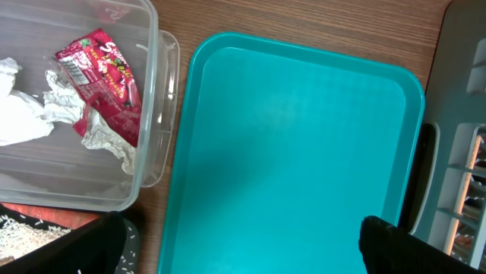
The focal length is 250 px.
Prompt: Determine the left-right offset of the white tissue at (24,126) from the fingertips. (Unit: meters)
Response: 0.248 m to the left, more or less.

Prompt: Sideways move to line up with the red wrapper at (92,61), please. (Unit: meters)
Response: Looks like 0.168 m to the left.

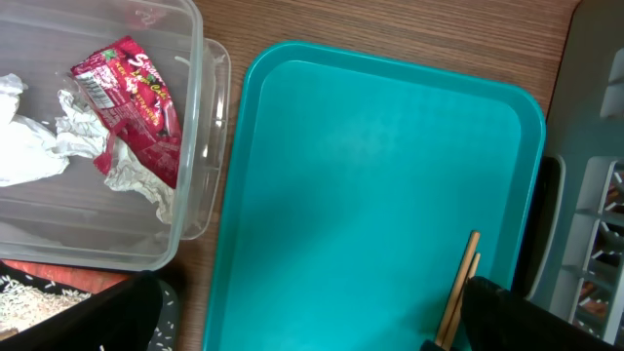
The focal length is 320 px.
Prompt: Determine the left-right offset of the red wrapper from the fingertips. (Unit: meters)
Response: 0.167 m to the left, more or less.

Prompt: Sideways move to line up with the white tissue at (31,162), please. (Unit: meters)
Response: Looks like 0.249 m to the left.

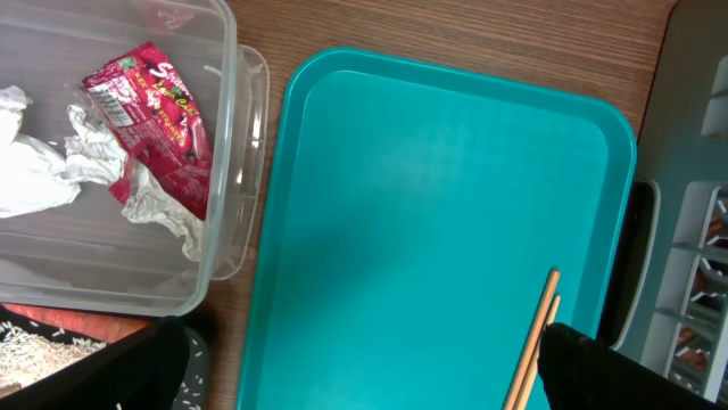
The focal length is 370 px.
Prompt: Determine the left-right offset of the red wrapper at (138,90) from the fingertips. (Unit: meters)
Response: 0.167 m to the left, more or less.

Prompt: Sideways move to line up with the white tissue at (34,191), please. (Unit: meters)
Response: Looks like 0.250 m to the left.

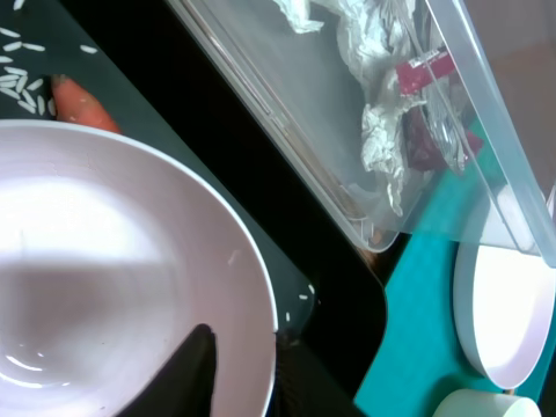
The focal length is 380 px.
Prompt: Determine the left-right offset of the bowl at (92,264) from the fingertips. (Unit: meters)
Response: 0.057 m to the left, more or less.

